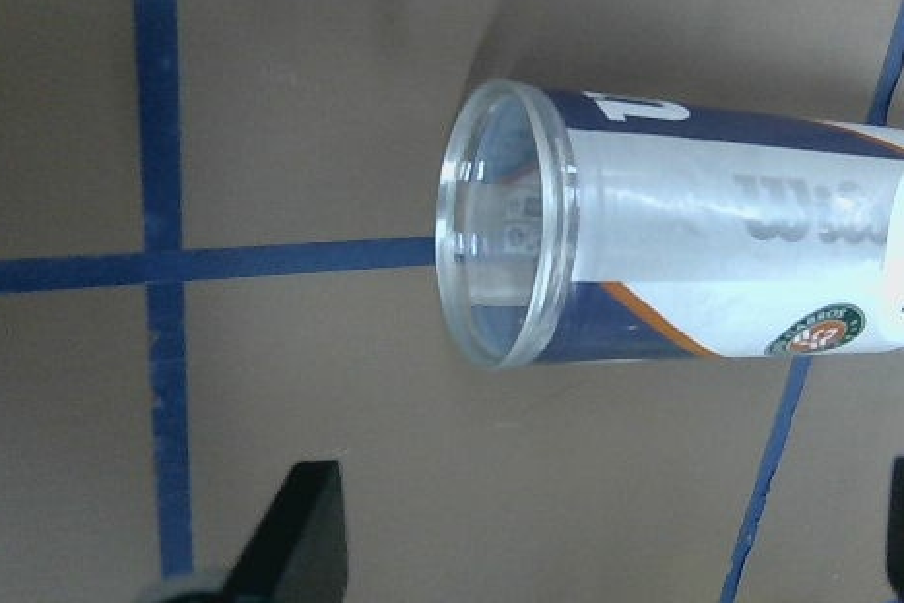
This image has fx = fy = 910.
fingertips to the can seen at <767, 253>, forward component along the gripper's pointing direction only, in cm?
8.5 centimeters.

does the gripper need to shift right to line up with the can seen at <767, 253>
Yes.

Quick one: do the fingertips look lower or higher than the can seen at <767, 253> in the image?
Lower.

